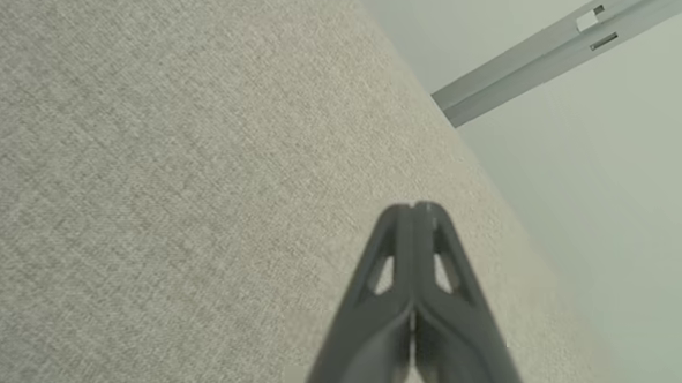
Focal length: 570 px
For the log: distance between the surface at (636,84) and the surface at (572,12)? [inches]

5.3 inches.

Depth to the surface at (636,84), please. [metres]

0.697 metres.

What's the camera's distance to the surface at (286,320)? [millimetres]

214 millimetres.

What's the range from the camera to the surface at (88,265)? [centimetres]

16.7 centimetres.

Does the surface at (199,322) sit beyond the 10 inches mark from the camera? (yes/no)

No.

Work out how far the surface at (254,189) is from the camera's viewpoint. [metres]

0.228 metres.

